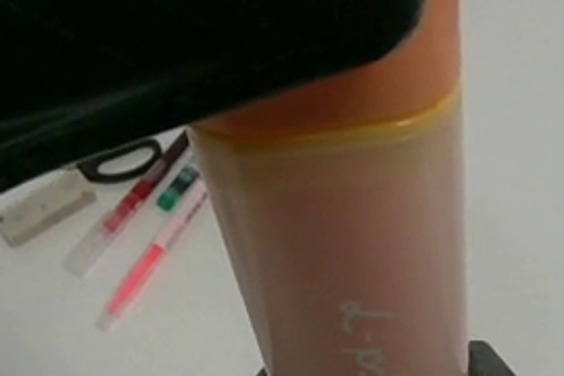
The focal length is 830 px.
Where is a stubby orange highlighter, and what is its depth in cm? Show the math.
Pixel: (333, 176)
Edges: (193, 138), (460, 129)
Span in pixels = sqrt((460 - 193)**2 + (138 - 129)**2) = 267 px
True span ~ 2.5 cm
Depth = focal length * true span / span in pixels = 830 * 2.5 / 267 = 7.8 cm
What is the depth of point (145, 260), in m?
0.452
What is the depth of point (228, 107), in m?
0.064
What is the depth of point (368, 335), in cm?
9.1
